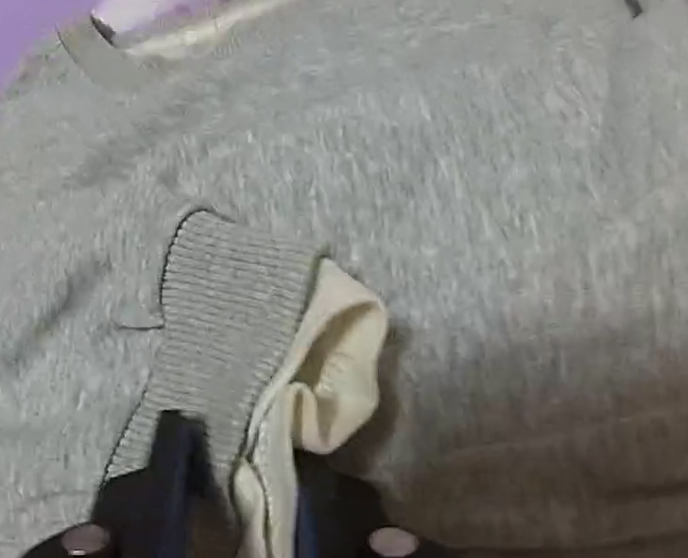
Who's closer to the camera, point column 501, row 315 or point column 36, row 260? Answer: It looks like point column 501, row 315 is nearer.
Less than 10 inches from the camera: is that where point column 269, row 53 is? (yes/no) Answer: yes
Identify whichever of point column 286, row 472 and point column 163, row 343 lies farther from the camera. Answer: That's point column 163, row 343.
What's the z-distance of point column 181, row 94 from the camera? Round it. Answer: 8 inches from the camera.
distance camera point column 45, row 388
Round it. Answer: I'd estimate 5 inches.
